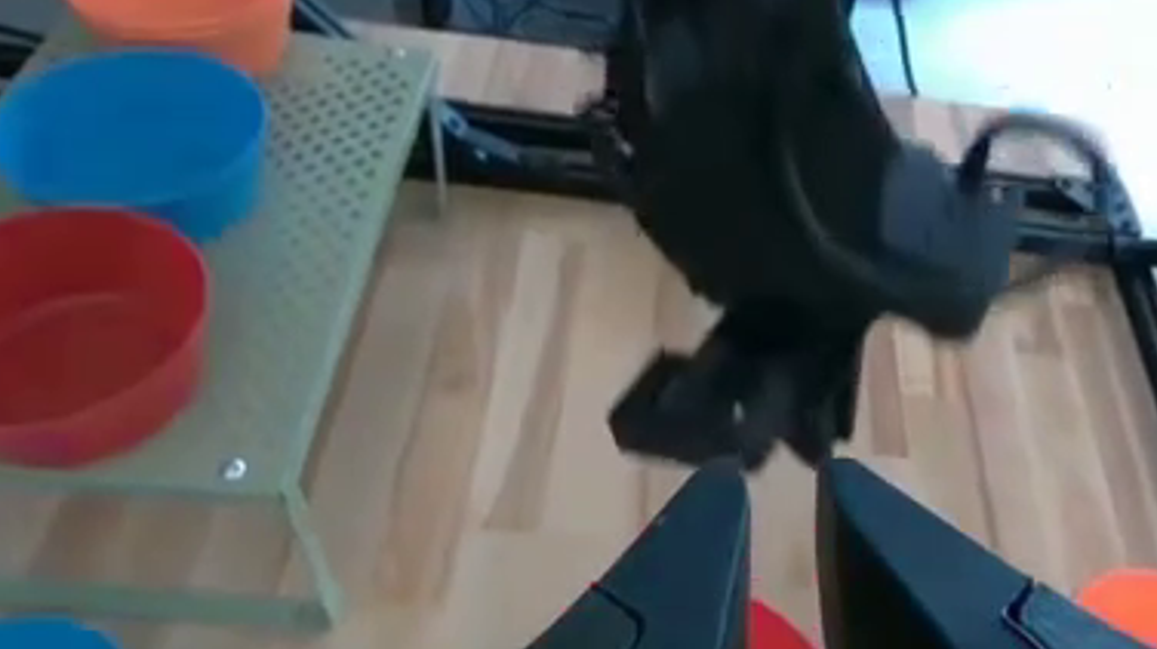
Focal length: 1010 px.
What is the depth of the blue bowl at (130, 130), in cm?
48.0
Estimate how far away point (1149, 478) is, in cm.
65.1
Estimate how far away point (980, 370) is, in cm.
69.2
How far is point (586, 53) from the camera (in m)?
0.861
